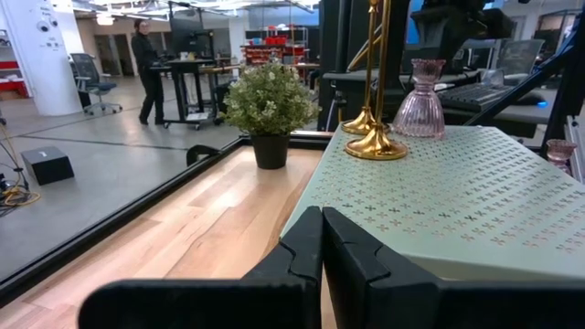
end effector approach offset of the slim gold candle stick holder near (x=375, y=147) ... 19.5 cm
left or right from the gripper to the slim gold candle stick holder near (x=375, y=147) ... right
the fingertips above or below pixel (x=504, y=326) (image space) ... above
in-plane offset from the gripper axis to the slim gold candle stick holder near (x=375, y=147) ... 7.1 cm right, 2.9 cm down
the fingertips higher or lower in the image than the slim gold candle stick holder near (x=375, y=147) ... lower
